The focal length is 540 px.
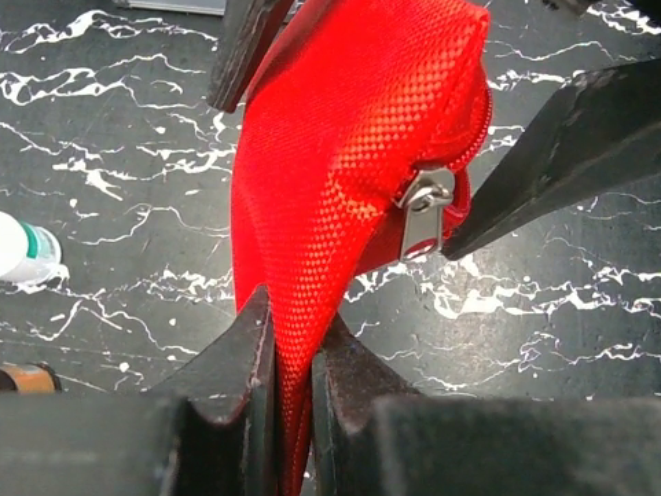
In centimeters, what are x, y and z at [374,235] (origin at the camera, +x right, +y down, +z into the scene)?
(0.8, -0.2, 9.5)

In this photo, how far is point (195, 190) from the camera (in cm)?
42.3

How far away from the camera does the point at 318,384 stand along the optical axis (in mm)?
92

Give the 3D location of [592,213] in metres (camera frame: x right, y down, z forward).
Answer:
(0.207, -0.027, 0.434)

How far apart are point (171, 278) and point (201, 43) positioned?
0.655 feet

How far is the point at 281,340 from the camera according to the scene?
98mm

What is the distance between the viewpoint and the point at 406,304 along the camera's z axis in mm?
415

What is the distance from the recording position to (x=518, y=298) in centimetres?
42.0

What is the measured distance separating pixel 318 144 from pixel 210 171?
1.150ft

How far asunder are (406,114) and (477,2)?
17.46 inches

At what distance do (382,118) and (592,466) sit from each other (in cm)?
5.7

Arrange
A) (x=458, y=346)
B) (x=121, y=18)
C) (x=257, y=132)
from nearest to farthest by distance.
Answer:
1. (x=257, y=132)
2. (x=458, y=346)
3. (x=121, y=18)

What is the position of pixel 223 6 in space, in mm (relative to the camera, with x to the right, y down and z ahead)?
(-89, -200, 435)

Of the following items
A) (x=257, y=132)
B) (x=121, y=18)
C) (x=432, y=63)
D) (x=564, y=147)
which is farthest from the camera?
(x=121, y=18)

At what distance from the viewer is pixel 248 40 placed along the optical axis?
0.15 metres

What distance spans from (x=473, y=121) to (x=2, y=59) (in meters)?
0.48

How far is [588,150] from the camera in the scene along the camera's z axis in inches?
5.73

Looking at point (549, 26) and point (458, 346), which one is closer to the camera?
point (458, 346)

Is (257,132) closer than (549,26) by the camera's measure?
Yes

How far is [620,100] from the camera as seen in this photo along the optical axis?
0.14 m

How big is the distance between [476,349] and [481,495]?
1.308 feet

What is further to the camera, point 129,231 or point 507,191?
point 129,231

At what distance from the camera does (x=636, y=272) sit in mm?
427
